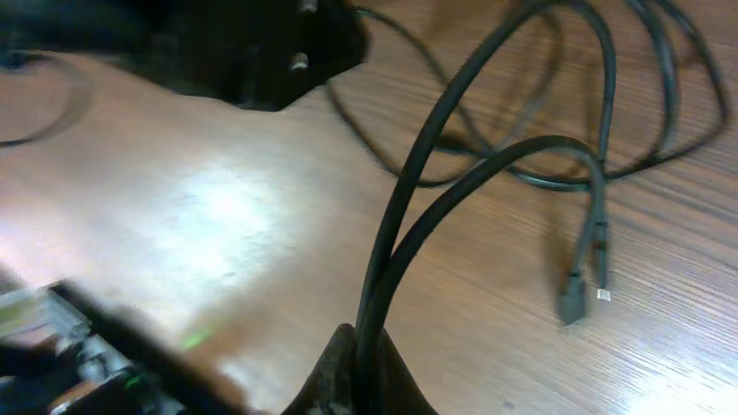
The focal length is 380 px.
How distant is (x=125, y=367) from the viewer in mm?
403

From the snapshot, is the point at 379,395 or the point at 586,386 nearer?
the point at 379,395

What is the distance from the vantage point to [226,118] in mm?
286

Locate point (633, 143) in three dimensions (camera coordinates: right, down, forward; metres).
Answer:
(0.128, -0.030, 0.177)

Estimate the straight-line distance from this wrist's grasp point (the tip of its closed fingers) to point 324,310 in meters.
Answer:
0.20

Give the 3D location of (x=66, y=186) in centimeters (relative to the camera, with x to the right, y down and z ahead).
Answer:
(-33.3, -2.2, 41.2)

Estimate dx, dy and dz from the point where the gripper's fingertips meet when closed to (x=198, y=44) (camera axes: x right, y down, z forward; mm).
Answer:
(-55, -88, 28)

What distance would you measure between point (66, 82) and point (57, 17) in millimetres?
330

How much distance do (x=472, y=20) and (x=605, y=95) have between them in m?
0.08

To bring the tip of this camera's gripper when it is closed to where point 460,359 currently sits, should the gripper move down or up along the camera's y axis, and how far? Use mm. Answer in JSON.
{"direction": "down", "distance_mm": 67}

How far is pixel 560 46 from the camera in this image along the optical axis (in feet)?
0.59

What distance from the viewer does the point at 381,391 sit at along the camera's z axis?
2.42 inches

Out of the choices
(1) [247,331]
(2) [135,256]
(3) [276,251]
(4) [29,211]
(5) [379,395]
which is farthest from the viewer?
(4) [29,211]

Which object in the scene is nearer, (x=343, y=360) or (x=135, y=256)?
(x=343, y=360)

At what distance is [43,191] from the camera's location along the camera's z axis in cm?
43.9

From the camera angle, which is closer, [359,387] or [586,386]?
[359,387]

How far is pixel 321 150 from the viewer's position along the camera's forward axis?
0.839 feet

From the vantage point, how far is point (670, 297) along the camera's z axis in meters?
0.19

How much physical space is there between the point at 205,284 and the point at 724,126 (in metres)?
0.37

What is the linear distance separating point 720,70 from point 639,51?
31 millimetres

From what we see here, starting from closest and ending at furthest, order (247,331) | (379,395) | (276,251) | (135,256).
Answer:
(379,395)
(276,251)
(247,331)
(135,256)

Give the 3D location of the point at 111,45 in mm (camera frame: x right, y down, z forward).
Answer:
(-87, -55, 126)

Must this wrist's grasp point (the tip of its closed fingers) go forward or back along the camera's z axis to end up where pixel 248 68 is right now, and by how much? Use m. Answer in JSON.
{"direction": "forward", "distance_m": 0.037}

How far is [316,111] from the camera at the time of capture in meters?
0.25

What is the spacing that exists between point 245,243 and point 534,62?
0.806 ft

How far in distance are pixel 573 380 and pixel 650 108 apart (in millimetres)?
156

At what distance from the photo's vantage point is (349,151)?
0.807ft
